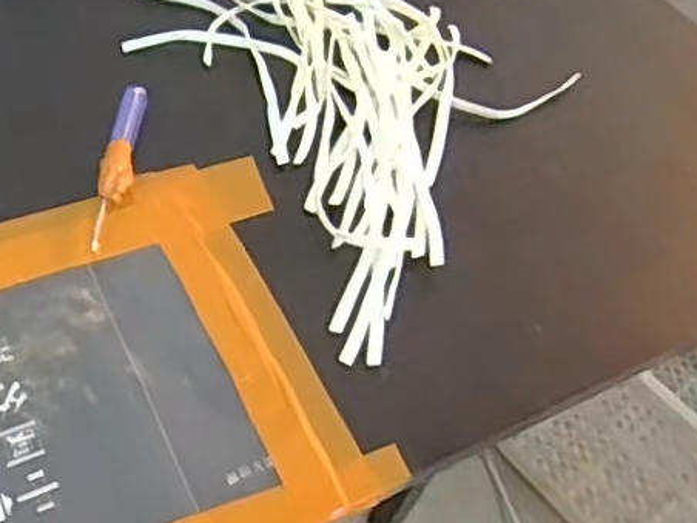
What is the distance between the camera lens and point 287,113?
531mm

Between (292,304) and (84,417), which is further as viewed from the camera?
(292,304)

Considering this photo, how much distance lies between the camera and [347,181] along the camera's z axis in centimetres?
51.1

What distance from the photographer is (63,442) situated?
38.3cm

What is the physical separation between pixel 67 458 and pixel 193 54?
0.28m

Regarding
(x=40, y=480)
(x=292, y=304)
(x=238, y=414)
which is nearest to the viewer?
(x=40, y=480)

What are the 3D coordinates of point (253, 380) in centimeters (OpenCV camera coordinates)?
(-4.7, 5.6, 42.4)

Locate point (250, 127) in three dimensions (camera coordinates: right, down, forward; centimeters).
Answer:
(-6.4, -8.7, 55.6)

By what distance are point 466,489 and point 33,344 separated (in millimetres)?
921

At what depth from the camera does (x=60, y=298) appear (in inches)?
16.69

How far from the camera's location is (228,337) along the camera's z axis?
434mm

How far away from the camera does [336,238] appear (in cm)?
48.1

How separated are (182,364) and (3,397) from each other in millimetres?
85

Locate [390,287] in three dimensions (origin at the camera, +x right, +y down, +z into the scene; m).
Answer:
(0.021, 0.013, 0.474)

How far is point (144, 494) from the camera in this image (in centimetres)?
38.2

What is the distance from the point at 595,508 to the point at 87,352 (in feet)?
3.36

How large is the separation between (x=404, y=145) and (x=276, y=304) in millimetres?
144

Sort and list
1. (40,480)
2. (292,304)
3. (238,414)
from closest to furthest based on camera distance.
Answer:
(40,480)
(238,414)
(292,304)

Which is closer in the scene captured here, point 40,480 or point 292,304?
point 40,480

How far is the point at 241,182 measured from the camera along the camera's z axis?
1.643ft

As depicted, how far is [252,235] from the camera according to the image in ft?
1.57

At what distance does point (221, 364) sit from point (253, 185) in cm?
12.1

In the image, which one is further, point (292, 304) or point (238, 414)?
point (292, 304)
